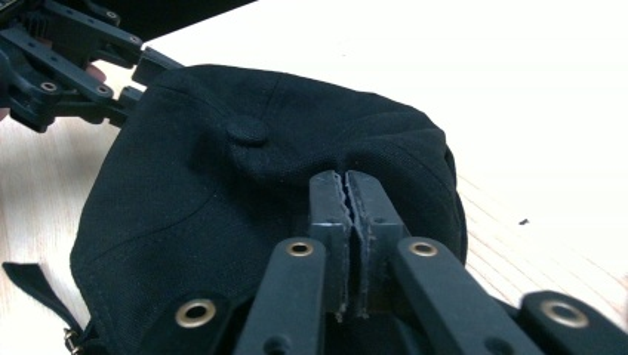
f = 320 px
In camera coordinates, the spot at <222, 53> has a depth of 32.4 centimetres.
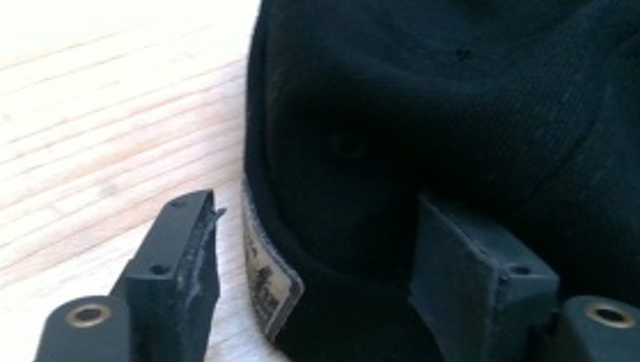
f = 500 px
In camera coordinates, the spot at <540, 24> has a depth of 11.2 centimetres.
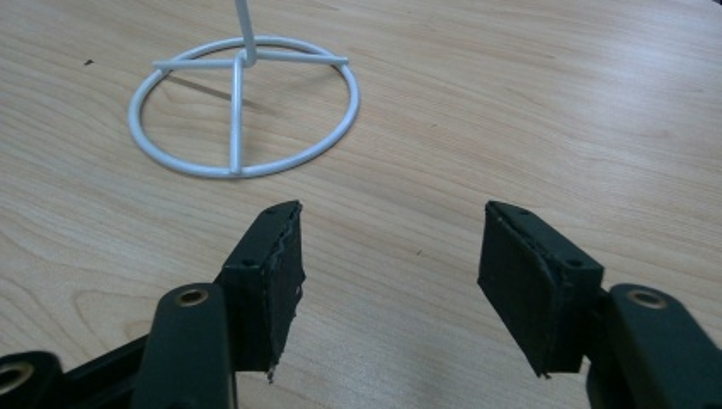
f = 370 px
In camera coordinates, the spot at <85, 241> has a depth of 16.3 centimetres.
